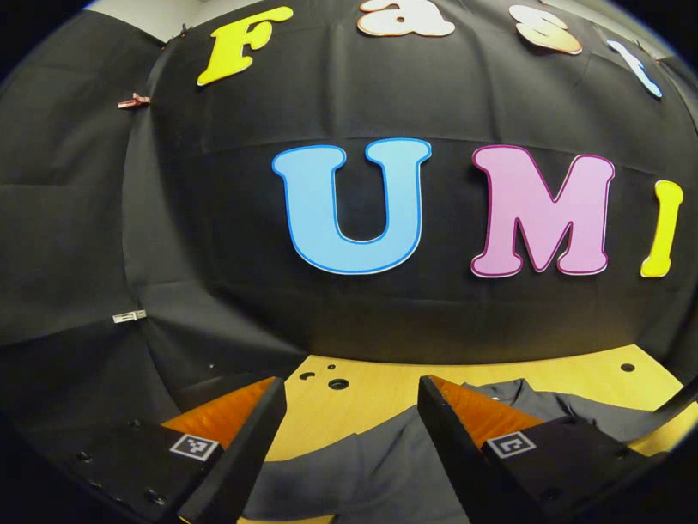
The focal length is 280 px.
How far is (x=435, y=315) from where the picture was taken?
611mm

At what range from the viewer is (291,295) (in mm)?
675

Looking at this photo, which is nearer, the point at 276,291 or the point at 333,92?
the point at 333,92

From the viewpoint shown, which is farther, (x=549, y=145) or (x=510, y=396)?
(x=510, y=396)

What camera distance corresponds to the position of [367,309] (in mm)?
646

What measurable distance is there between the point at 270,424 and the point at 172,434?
55 mm

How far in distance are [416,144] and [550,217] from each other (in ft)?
1.080

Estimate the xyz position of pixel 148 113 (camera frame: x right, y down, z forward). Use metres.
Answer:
(-0.645, -0.537, 0.580)

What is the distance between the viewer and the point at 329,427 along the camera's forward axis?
49.0cm

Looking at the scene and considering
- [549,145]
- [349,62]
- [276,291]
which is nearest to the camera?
[549,145]

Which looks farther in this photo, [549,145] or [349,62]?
[349,62]

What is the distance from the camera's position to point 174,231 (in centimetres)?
67.3

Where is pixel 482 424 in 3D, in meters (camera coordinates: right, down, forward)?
(0.052, 0.073, 0.081)

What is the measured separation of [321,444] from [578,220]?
0.751 meters

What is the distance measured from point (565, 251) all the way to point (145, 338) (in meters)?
1.114

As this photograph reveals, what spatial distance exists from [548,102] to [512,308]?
21.51 inches

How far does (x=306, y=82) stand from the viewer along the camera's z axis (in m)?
0.493

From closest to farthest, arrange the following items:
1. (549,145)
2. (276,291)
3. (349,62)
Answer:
1. (549,145)
2. (349,62)
3. (276,291)

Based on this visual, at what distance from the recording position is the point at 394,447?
393mm

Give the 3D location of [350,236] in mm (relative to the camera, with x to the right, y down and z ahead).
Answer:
(4, -60, 573)

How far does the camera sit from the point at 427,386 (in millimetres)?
125

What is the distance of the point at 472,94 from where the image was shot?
16.95 inches

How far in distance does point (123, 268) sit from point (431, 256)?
2.651 ft
